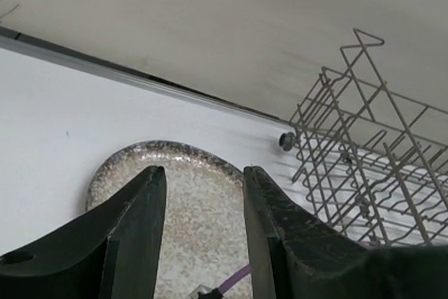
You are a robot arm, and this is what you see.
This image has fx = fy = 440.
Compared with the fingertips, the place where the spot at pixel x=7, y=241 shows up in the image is lower.
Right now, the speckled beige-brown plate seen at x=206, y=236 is 44.1 cm from the gripper tips.
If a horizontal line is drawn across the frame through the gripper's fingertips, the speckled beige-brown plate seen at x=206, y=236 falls below it.
